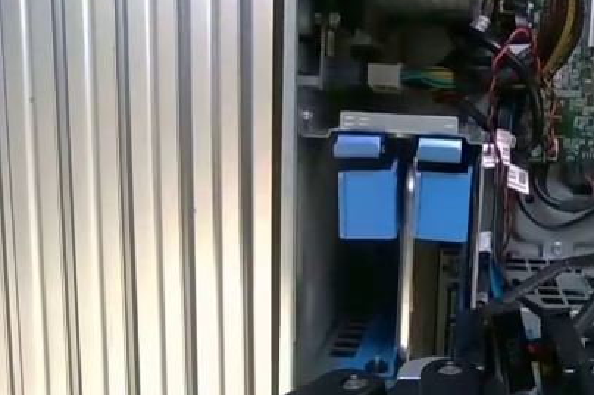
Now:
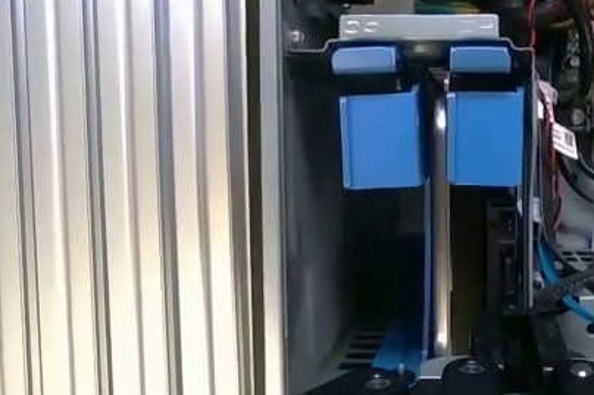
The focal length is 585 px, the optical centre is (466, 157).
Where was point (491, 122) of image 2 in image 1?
[446, 196]
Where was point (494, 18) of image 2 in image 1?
[455, 120]
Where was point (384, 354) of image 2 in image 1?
[365, 346]
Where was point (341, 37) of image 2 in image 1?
[341, 127]
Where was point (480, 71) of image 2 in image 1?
[438, 161]
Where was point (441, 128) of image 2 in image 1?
[411, 191]
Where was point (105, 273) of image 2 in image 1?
[133, 257]
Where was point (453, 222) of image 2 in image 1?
[418, 264]
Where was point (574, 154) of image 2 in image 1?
[526, 190]
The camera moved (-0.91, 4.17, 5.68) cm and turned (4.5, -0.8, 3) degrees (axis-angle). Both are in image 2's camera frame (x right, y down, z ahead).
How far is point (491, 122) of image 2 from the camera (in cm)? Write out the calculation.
Same point in image 1: (446, 196)
Lens distortion: small
With the camera's turn undone = (446, 196) rotated by (-4.5, 0.8, -3) degrees = (457, 243)
Disparity in y = 243 − 122 = 121 px
Pixels from centre = 243 − 157 = 86 px
Depth = (focal length × move down − pixels from centre × move ahead) ÷ disparity = (585 × 4.17 − 86 × 5.68) ÷ 121 = (2439.45 − 488.48) ÷ 121 = 1950.97 ÷ 121 = 16.1 cm
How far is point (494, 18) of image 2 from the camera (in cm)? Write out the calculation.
Same point in image 1: (455, 120)
Lens distortion: small
With the camera's turn undone = (455, 120) rotated by (-4.5, 0.8, -3) degrees = (462, 166)
Disparity in y = 166 − 18 = 148 px
Pixels from centre = 166 − 157 = 9 px
Depth = (focal length × move down − pixels from centre × move ahead) ÷ disparity = (585 × 4.17 − 9 × 5.68) ÷ 148 = (2439.45 − 51.12) ÷ 148 = 2388.33 ÷ 148 = 16.1 cm
